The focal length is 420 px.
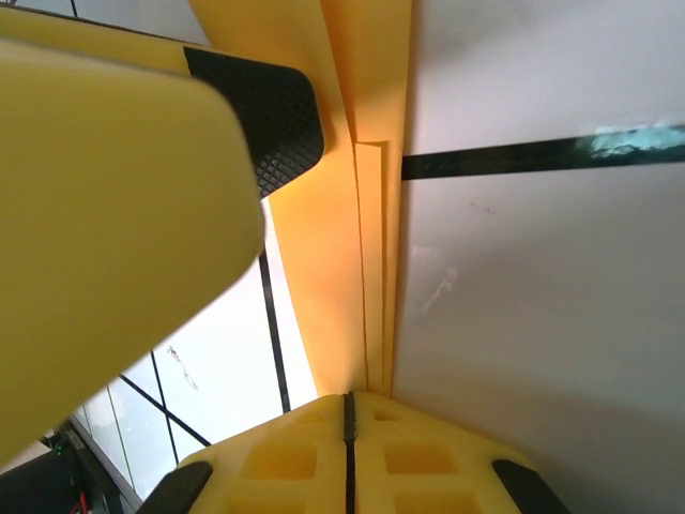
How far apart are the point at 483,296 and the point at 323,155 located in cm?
3.7

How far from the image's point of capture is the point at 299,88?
2.79 inches

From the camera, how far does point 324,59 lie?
71mm

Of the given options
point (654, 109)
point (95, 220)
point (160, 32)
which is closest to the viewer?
point (95, 220)

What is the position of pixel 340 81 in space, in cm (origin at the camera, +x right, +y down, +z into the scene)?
(0.0, -3.0, 7.0)

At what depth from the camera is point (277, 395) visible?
0.120 metres

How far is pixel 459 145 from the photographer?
2.50 inches

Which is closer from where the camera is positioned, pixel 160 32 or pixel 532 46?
pixel 532 46

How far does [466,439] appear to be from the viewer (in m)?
0.069

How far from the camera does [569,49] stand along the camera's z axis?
0.166ft

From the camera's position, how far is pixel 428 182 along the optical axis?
69mm

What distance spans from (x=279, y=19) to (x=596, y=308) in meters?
0.070

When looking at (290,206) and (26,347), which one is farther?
(290,206)

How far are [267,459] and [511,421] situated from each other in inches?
1.61

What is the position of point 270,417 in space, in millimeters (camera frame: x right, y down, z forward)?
(-21, 46, 126)

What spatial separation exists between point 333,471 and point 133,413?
0.223 m

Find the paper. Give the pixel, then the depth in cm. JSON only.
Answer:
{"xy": [364, 214], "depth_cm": 7.6}

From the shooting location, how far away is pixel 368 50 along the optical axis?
66 millimetres
